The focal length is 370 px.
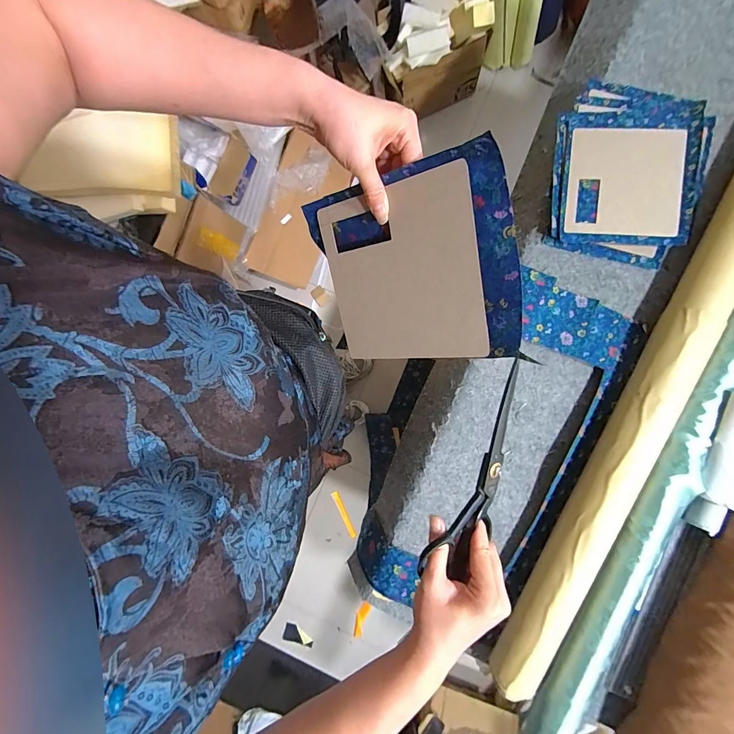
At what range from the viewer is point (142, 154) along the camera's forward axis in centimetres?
72.3

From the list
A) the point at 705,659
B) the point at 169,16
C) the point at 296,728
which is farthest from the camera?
the point at 705,659

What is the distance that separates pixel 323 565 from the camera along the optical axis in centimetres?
146.8

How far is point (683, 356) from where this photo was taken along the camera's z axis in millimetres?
572

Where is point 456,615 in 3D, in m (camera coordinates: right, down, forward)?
(0.079, 0.222, 0.329)

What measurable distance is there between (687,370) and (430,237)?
50.8cm

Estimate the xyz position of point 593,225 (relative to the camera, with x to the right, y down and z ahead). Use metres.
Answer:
(0.392, -0.245, 0.638)

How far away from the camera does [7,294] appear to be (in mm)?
159

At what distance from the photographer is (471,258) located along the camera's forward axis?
33.6 cm

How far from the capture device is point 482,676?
4.767 feet

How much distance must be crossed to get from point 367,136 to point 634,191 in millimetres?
552

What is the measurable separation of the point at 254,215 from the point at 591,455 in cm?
120.5

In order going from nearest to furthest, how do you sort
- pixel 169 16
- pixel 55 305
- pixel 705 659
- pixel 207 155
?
pixel 55 305
pixel 169 16
pixel 705 659
pixel 207 155

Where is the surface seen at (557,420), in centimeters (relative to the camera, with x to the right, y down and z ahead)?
(34.1, 9.6, 66.2)

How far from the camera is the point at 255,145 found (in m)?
1.117

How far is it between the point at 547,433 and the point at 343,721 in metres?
0.519

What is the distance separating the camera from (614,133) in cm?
63.4

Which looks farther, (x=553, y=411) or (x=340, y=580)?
(x=340, y=580)

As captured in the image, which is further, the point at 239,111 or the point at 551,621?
the point at 551,621

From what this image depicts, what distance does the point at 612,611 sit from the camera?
59.1 centimetres

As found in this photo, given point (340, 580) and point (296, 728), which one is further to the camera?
point (340, 580)

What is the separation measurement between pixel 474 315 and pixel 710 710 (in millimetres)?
710

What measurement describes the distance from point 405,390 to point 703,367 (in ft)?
3.041
